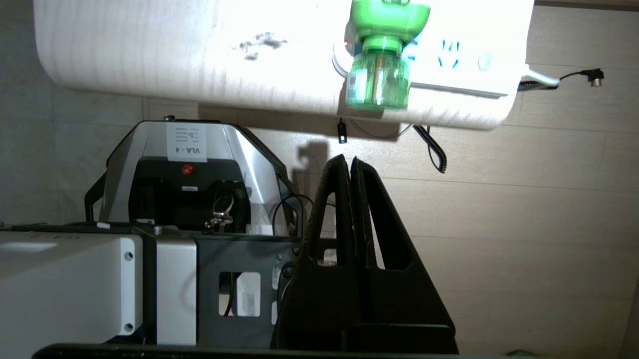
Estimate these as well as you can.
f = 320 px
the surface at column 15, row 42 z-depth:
39.3 in
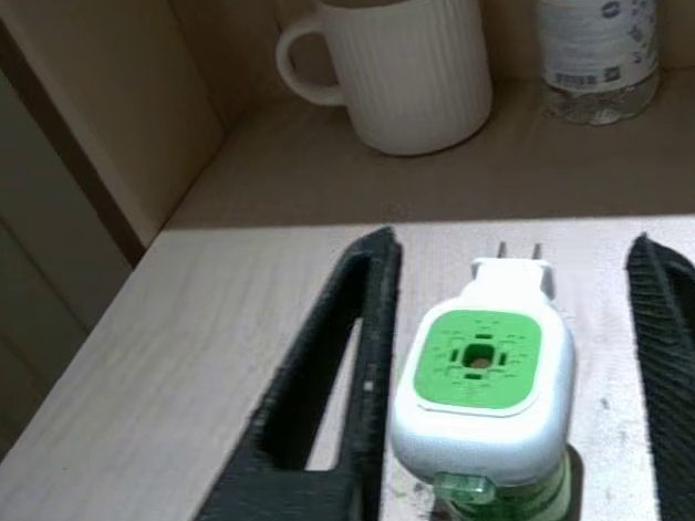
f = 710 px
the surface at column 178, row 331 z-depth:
15.0 in
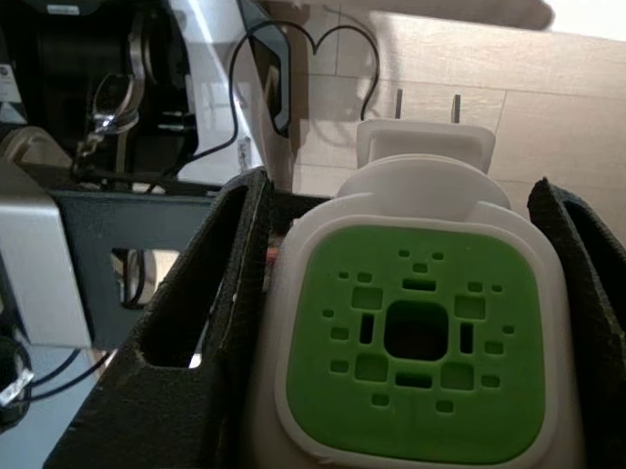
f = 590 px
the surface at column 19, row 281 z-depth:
17.3 in
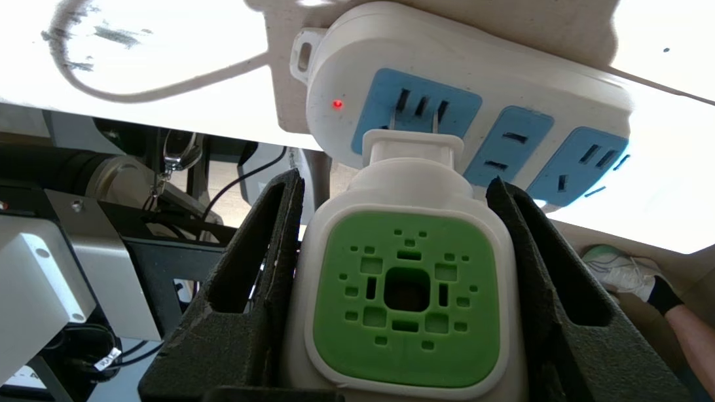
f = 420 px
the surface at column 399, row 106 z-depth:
5.3 in
